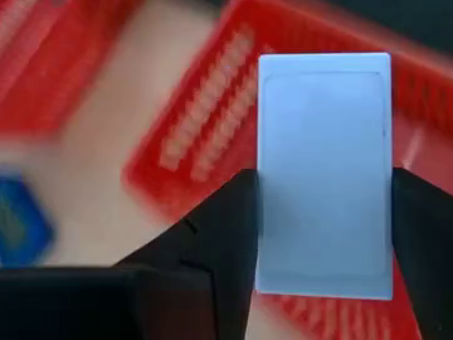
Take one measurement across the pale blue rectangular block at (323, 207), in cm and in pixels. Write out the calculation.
True span ~ 6.1 cm
Endpoints: (323, 53), (323, 296)
Span in the image = 296 - 53 = 243 px
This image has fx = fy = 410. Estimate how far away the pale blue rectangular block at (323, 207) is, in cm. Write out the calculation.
Depth = focal length * true span / span in the image = 410 * 6.1 / 243 = 10.3 cm
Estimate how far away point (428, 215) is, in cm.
7.9
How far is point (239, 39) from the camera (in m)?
0.20
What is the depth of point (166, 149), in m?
0.19
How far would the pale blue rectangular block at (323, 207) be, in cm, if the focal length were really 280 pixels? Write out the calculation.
Depth = focal length * true span / span in the image = 280 * 6.1 / 243 = 7.0 cm
